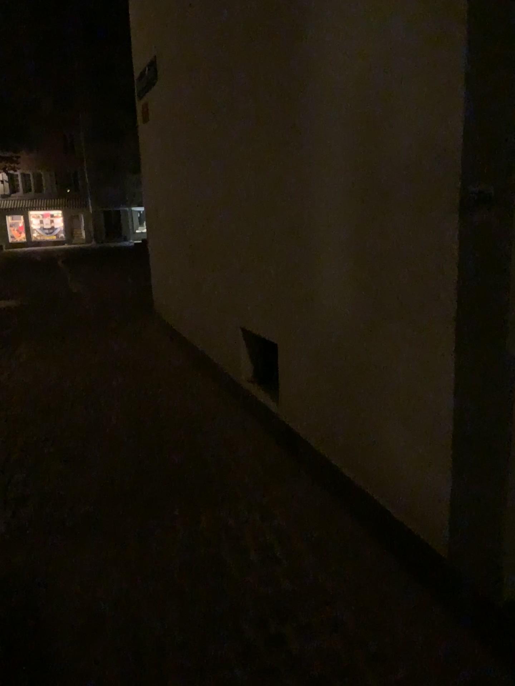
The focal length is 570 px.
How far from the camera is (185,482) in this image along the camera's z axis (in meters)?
2.92

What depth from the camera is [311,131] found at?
254 centimetres

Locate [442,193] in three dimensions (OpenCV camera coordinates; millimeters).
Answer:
(582, -445, 1786)

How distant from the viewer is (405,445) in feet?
6.95

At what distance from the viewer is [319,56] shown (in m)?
2.39

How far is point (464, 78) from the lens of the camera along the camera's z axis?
163 centimetres

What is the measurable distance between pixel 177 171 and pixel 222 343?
1.67 m

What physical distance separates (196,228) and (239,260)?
950 mm

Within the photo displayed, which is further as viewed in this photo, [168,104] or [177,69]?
[168,104]

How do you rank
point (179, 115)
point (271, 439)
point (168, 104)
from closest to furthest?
1. point (271, 439)
2. point (179, 115)
3. point (168, 104)

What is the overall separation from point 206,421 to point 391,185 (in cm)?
213

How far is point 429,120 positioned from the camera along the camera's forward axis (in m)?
1.79

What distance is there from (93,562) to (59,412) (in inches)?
71.7

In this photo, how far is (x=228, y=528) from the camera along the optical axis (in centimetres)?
250

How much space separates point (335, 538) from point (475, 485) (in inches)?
31.1

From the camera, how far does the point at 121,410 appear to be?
3.93 m

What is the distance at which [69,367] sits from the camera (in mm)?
4953

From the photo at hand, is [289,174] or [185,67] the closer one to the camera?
[289,174]

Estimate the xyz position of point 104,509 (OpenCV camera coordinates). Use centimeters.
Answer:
(-71, 82, 269)

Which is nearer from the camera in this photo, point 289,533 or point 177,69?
point 289,533

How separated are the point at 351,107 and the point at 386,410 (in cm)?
118

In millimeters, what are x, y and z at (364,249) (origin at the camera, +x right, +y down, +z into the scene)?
(424, -338, 2238)

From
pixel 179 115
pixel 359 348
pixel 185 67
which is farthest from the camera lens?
pixel 179 115
